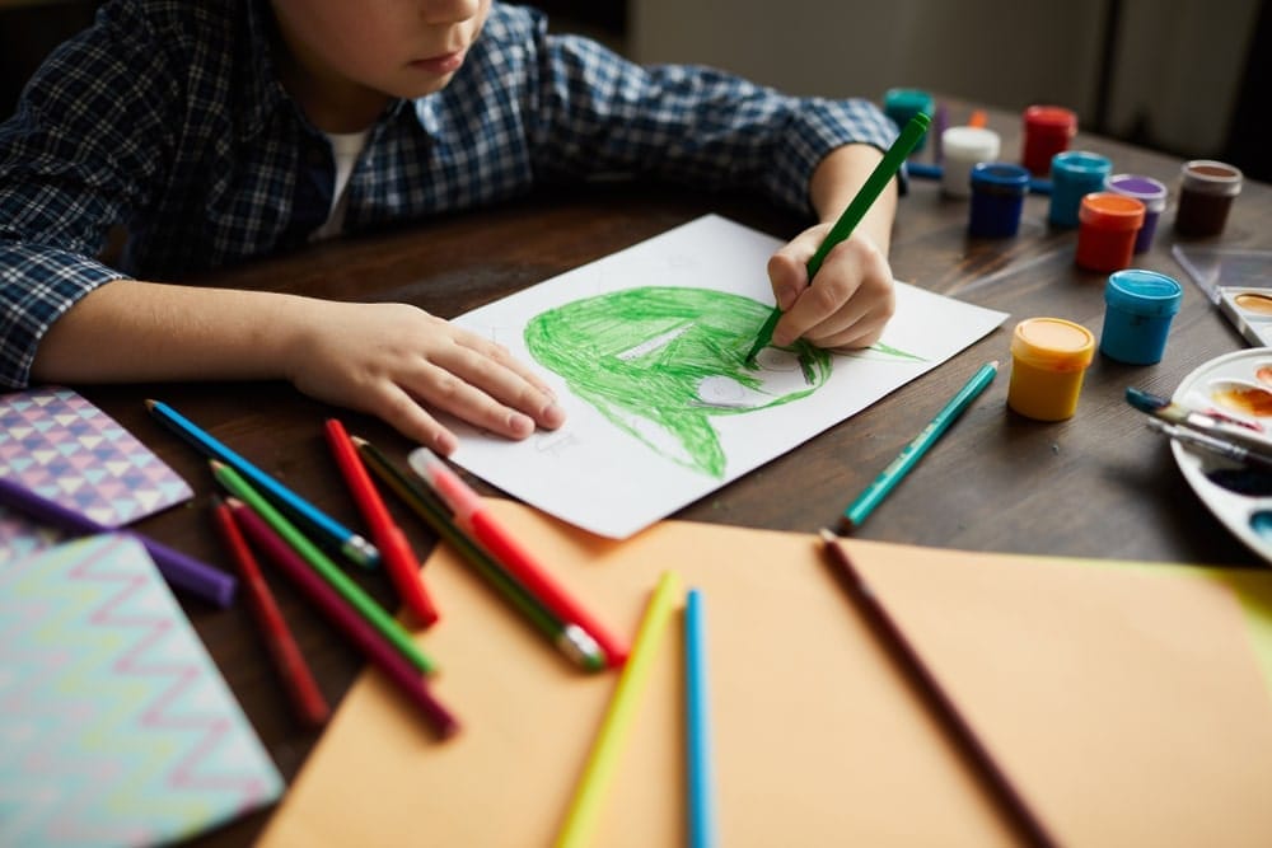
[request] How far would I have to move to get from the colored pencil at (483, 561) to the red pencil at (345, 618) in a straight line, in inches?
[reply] 2.7 inches.
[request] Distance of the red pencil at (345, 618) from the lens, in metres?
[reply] 0.601 metres.
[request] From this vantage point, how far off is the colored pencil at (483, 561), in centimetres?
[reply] 63.7 centimetres.
